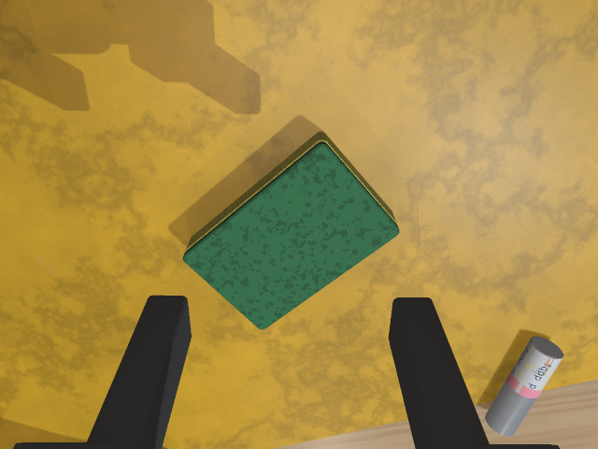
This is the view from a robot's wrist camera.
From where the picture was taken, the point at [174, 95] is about 263mm away.
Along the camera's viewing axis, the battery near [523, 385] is 326mm out.
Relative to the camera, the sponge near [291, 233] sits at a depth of 271mm.
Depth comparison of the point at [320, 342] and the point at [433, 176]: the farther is the point at [320, 342].
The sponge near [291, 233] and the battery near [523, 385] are 186mm apart.
